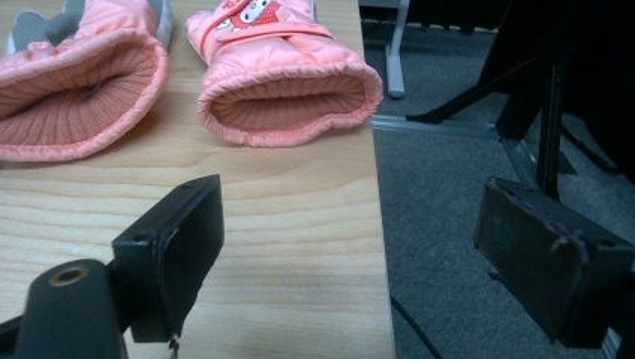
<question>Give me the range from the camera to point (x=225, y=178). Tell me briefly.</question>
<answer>The z-distance from the camera to point (x=225, y=178) is 169 mm.</answer>
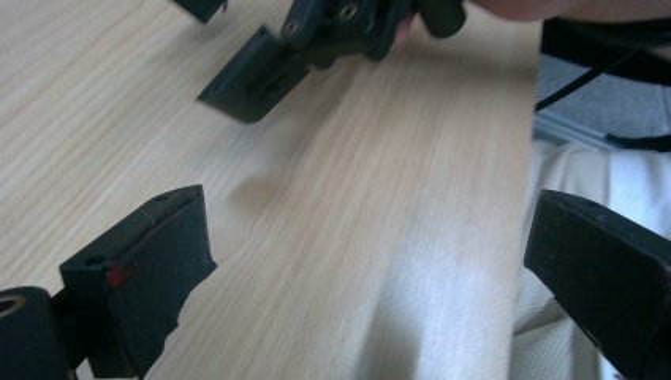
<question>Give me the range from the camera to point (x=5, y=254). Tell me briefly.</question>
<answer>The z-distance from the camera to point (x=5, y=254) is 132 mm.</answer>
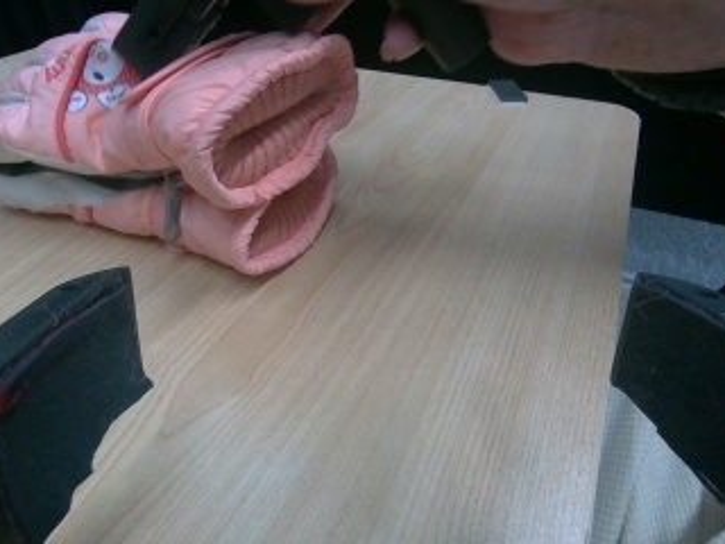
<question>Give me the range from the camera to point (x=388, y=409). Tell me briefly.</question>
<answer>The z-distance from the camera to point (x=388, y=409) is 169 mm.</answer>
